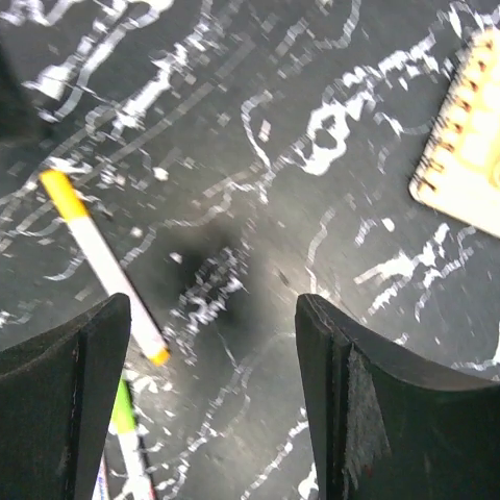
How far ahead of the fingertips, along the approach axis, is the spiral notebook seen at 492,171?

around 0.098 metres

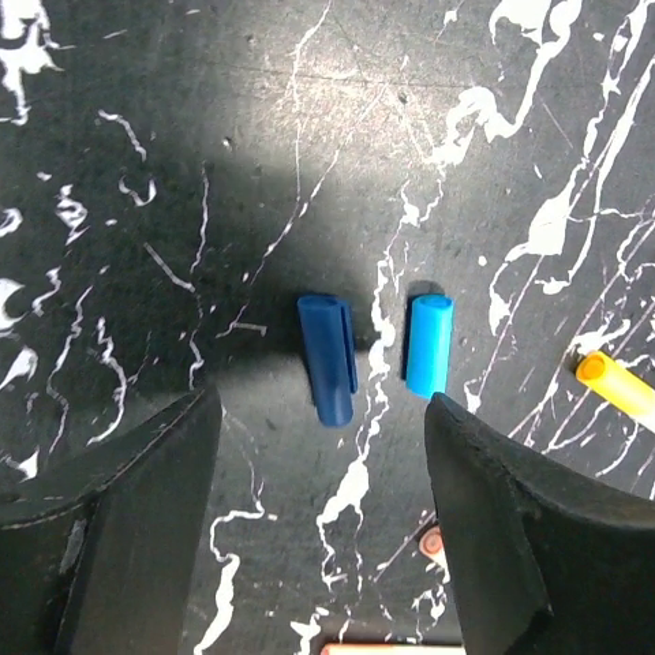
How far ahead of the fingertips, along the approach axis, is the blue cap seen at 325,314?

around 0.016 metres

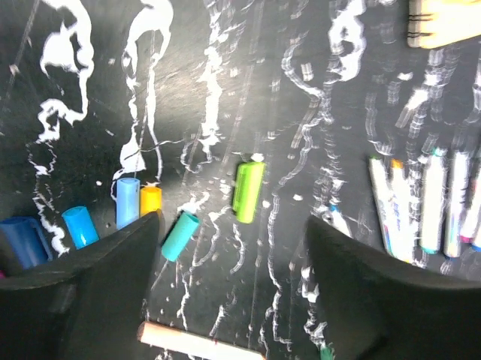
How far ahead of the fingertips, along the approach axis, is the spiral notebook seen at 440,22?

around 0.139 metres

